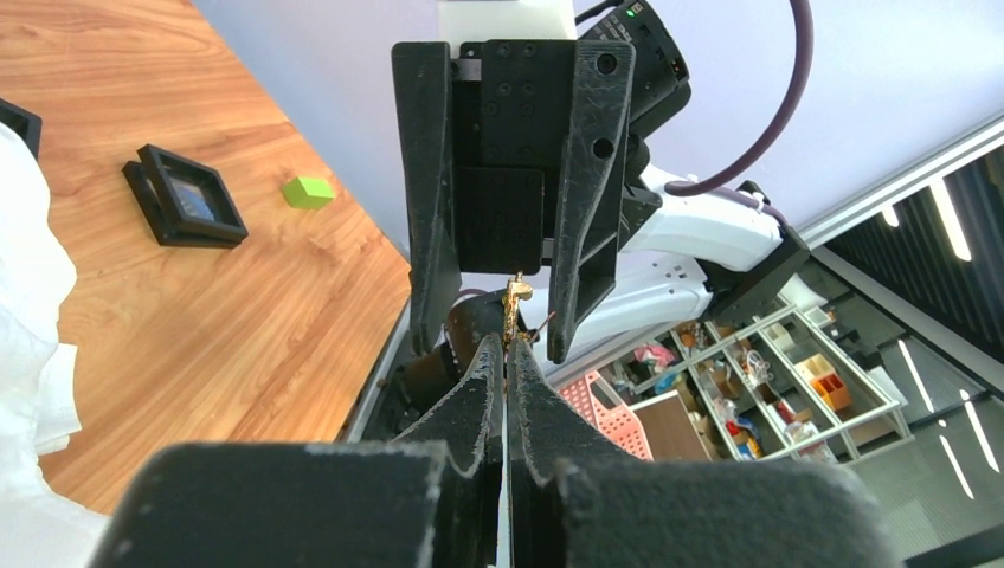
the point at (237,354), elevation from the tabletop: 0.0 cm.
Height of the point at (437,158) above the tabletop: 24.0 cm.
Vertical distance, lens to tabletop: 28.7 cm.
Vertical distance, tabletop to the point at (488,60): 27.4 cm.
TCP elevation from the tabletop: 23.8 cm.
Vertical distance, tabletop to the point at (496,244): 23.3 cm.
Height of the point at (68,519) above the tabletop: 3.8 cm.
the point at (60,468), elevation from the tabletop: 0.0 cm.
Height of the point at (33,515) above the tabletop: 3.0 cm.
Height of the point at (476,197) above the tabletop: 23.8 cm.
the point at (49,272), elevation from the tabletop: 4.0 cm.
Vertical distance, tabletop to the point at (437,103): 25.0 cm.
